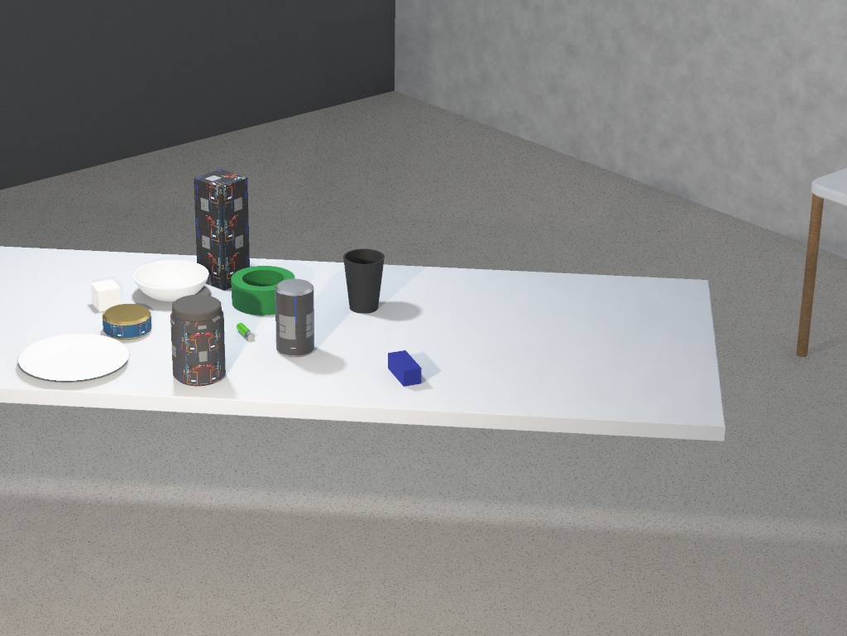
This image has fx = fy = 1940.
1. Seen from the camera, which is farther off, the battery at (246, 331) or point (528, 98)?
Point (528, 98)
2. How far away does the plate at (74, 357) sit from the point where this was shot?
10.8 feet
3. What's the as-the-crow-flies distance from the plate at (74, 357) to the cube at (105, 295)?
0.7 feet
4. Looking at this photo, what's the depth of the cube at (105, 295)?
11.4 feet
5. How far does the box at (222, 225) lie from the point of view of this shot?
11.6 feet
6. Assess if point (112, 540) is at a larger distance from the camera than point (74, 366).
Yes
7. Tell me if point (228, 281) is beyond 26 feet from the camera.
No
